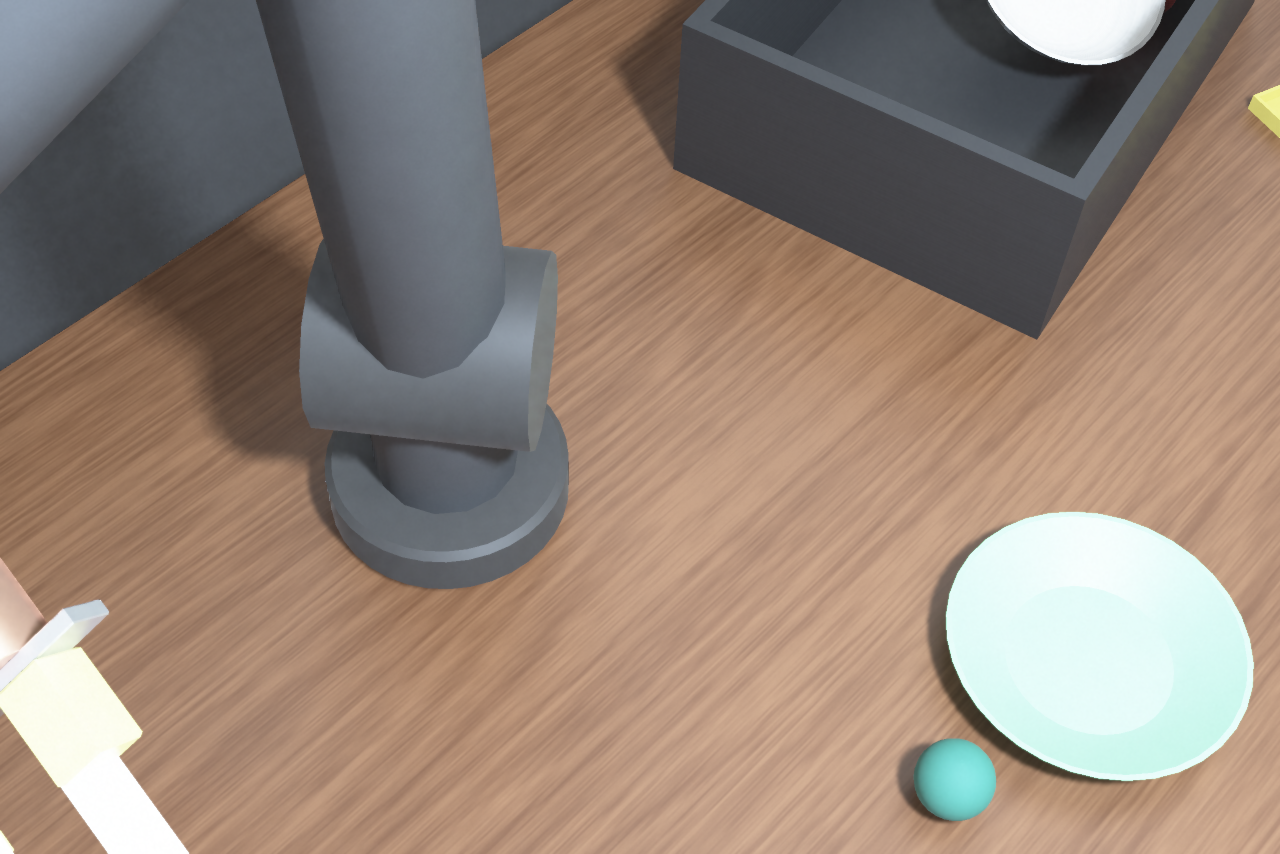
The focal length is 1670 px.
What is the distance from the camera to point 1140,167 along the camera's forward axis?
3.512ft

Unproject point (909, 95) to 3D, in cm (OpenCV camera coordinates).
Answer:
(18.3, -22.6, 113.8)

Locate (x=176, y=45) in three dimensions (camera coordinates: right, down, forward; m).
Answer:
(-0.306, -0.252, 1.105)

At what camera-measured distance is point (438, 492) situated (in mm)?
869

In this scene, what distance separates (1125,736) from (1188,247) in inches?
14.19

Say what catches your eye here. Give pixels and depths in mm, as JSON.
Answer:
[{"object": "plate", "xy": [1099, 646], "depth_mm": 885}]

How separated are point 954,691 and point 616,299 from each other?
31.9cm

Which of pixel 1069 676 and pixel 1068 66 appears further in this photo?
pixel 1068 66

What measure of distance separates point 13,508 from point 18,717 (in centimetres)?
42.1

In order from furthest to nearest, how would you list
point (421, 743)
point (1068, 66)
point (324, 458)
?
point (1068, 66) > point (324, 458) > point (421, 743)

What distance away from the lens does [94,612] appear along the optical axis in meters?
0.535

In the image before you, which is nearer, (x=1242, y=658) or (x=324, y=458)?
(x=1242, y=658)

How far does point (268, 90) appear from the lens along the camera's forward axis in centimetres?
119.7

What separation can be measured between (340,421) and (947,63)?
558 millimetres

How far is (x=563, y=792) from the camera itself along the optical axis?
83.0cm

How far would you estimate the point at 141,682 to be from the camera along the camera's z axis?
0.859m

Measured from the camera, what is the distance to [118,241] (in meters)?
1.171

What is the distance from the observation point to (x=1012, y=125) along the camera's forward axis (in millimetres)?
1123
